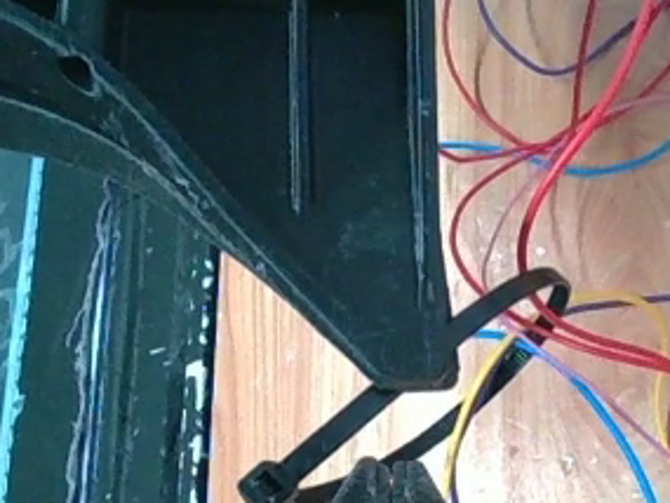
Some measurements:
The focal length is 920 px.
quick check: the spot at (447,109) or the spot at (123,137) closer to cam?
the spot at (123,137)
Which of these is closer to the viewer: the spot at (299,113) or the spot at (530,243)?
the spot at (299,113)
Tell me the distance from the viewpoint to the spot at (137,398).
0.390 m
